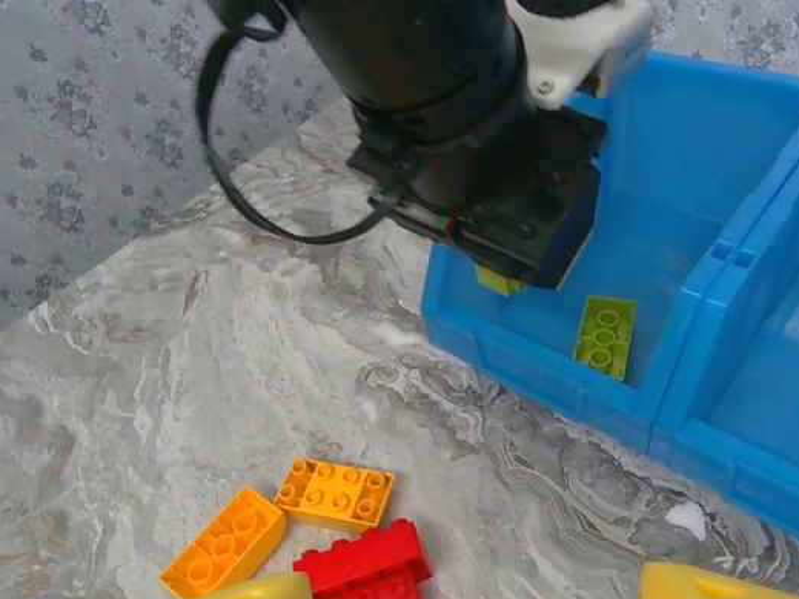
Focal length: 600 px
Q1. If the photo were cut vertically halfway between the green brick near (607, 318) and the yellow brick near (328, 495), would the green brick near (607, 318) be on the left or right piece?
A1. Right

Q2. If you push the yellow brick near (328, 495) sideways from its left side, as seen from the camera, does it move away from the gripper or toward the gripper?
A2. Toward the gripper

